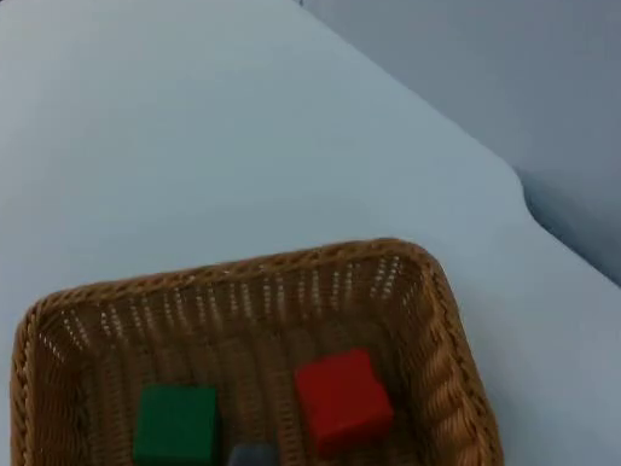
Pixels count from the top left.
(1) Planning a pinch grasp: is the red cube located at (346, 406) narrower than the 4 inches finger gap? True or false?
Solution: True.
